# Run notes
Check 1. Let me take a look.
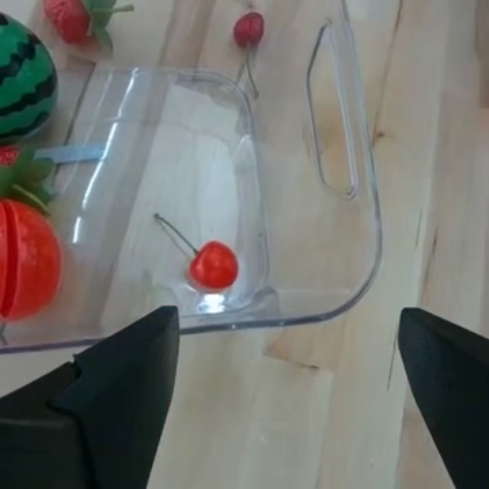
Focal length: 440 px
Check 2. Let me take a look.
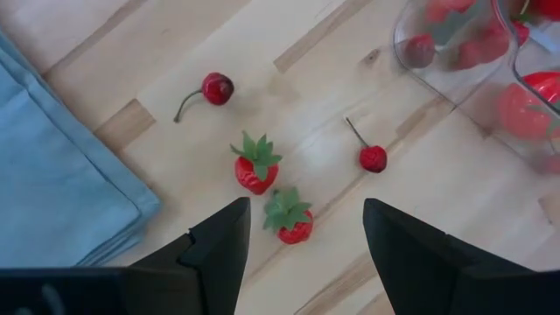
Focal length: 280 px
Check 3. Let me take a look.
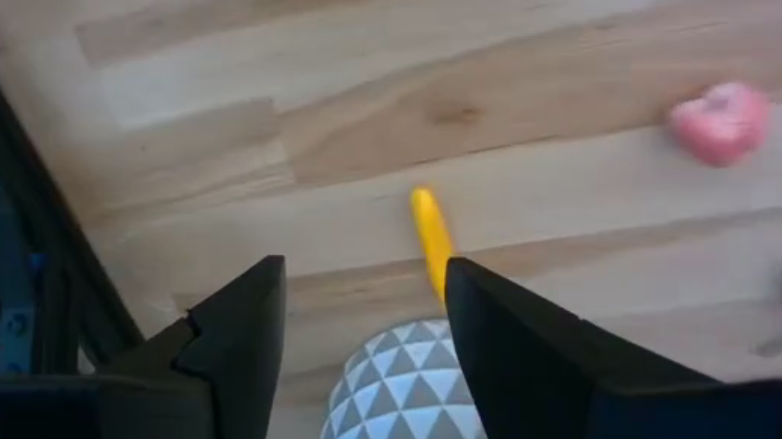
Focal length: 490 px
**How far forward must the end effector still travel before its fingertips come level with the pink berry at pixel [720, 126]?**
6.2 centimetres

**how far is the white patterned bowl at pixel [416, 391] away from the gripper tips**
11.0 centimetres

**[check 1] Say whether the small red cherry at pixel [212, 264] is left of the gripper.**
Yes

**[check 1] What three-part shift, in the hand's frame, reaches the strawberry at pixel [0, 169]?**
12.3 centimetres left, 2.2 centimetres up, 10.0 centimetres forward

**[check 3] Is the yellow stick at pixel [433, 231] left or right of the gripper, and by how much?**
3.7 centimetres right

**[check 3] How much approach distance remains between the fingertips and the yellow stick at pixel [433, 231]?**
9.3 centimetres

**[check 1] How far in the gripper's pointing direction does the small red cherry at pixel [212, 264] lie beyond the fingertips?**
11.1 centimetres

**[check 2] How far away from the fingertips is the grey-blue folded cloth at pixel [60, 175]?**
18.4 centimetres

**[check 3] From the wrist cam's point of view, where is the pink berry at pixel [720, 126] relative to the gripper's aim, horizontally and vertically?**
12.2 centimetres right, 2.1 centimetres up

